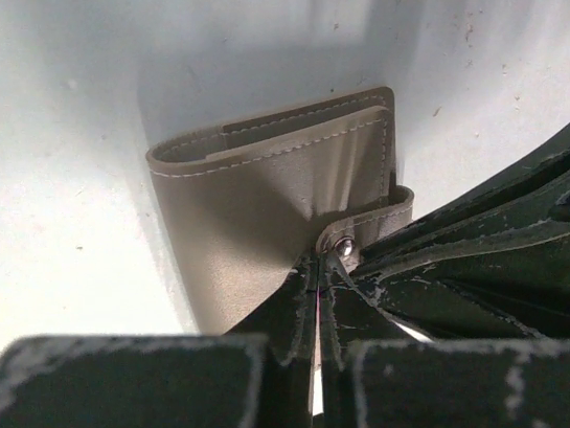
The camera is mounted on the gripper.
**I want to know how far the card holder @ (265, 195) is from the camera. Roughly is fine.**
13 centimeters

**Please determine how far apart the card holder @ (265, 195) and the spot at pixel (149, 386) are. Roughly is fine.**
10 centimeters

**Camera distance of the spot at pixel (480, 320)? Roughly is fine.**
12 centimeters

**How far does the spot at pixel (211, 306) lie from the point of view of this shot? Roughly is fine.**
15 centimeters

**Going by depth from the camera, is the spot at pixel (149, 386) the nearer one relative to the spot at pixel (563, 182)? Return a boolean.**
true

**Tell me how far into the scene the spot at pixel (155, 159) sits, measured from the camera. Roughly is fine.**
12 centimeters

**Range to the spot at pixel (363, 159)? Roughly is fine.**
14 centimeters

